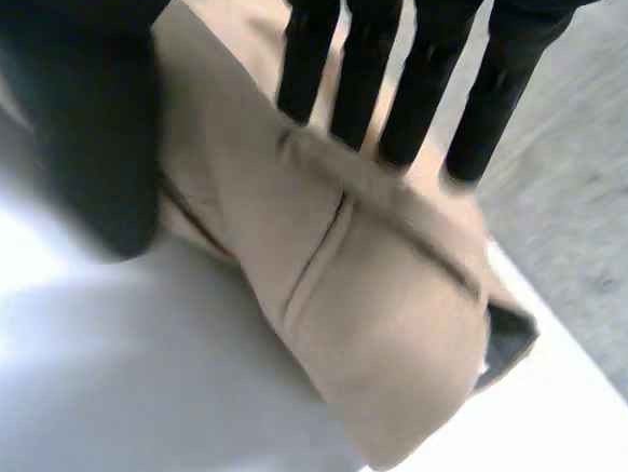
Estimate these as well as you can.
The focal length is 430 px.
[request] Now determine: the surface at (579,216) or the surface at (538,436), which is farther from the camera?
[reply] The surface at (579,216) sits farther back.
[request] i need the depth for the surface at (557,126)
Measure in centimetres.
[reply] Close to 58.0 centimetres.
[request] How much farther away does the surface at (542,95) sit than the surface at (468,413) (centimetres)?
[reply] The surface at (542,95) is 33.2 centimetres farther back.
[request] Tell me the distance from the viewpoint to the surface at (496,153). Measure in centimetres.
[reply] Estimated at 63.5 centimetres.
